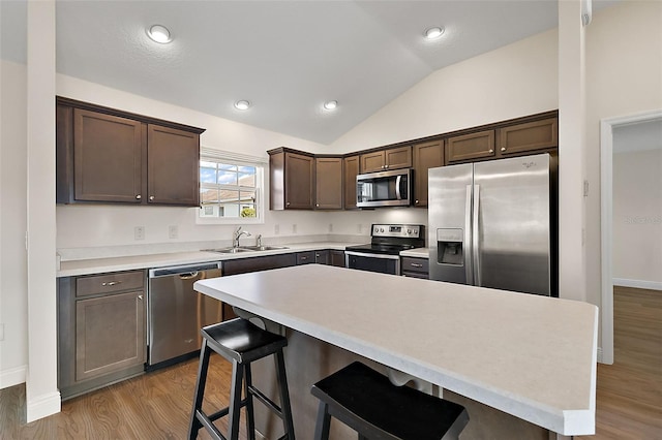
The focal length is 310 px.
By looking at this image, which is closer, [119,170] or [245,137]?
[119,170]

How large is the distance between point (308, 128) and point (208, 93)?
150 centimetres

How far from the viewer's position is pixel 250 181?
424cm

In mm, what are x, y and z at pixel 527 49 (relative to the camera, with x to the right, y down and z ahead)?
(2031, -1773, 3242)

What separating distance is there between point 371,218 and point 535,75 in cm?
248

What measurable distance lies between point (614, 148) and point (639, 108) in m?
3.55

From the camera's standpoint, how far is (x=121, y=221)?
9.73 ft

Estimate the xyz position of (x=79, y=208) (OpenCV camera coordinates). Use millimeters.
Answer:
(-2208, -104, 2744)

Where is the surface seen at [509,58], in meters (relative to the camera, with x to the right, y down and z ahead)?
(1.91, -1.74, 3.36)

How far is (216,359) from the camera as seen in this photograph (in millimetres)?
2906

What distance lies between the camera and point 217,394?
2297 millimetres

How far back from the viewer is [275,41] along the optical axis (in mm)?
2898

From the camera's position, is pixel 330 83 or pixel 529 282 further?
pixel 330 83

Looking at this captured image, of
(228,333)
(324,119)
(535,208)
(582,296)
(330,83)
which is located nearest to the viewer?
(228,333)

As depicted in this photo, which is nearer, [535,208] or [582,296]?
[582,296]

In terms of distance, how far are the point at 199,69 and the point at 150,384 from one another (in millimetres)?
2789

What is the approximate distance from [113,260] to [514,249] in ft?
11.2

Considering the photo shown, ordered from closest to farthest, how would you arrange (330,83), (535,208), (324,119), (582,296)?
(582,296) → (535,208) → (330,83) → (324,119)

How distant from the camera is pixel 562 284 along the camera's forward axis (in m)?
2.21

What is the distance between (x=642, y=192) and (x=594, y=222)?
400cm

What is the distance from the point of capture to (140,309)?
2547 millimetres

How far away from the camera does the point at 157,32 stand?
2.52 m

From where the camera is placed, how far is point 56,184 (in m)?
2.37
